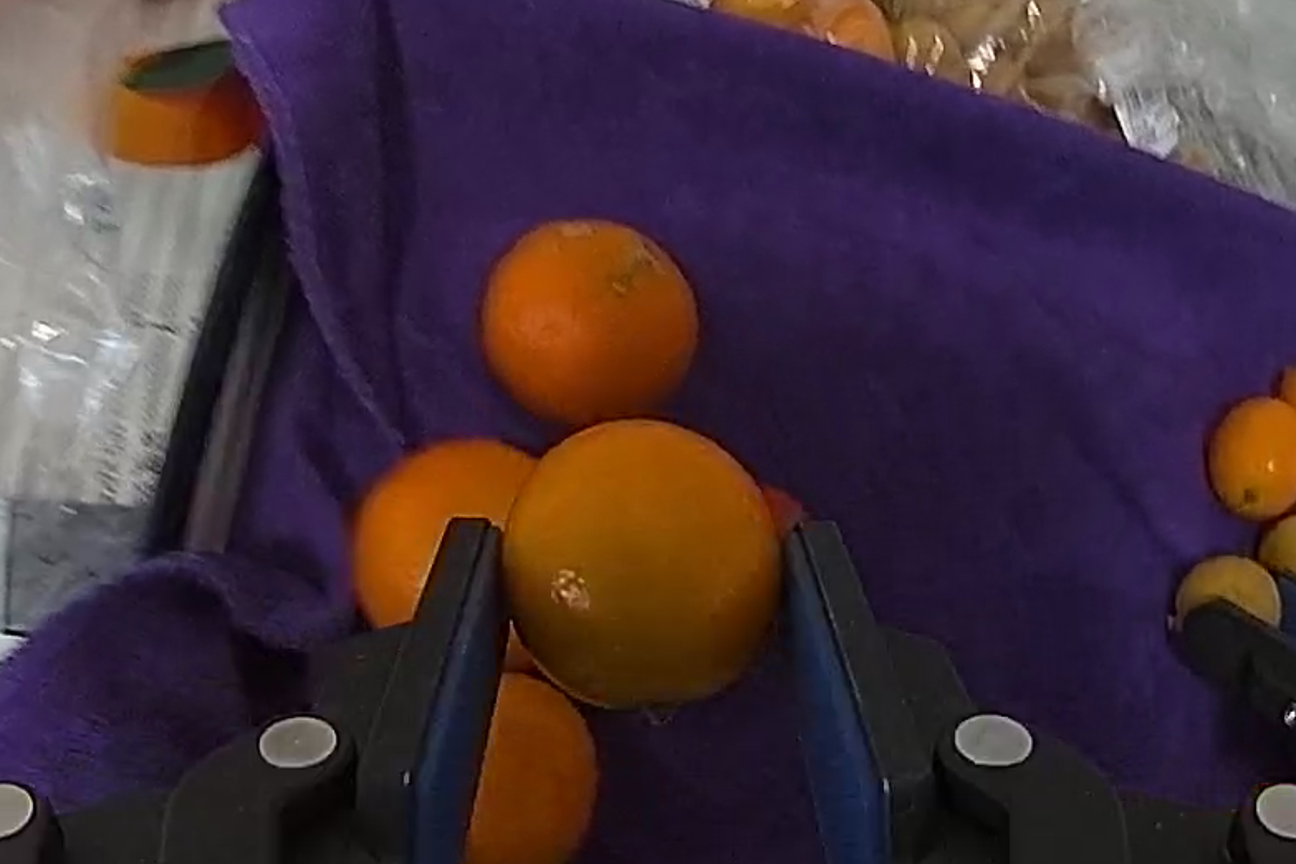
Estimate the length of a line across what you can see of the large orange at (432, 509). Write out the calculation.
Physical span ≈ 3.3 cm
Edge pixels: (354, 591), (498, 442)
Span in pixels = √((498 - 354)² + (591 - 442)²) = 207 px
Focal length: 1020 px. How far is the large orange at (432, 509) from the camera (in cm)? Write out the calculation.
Depth = focal length × physical span / span in pixels = 1020 × 3.3 / 207 = 16.3 cm
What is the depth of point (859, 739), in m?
0.080
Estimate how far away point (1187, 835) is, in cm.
6.6
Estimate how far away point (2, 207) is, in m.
0.163
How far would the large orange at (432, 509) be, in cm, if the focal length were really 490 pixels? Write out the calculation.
Depth = focal length × physical span / span in pixels = 490 × 3.3 / 207 = 7.8 cm
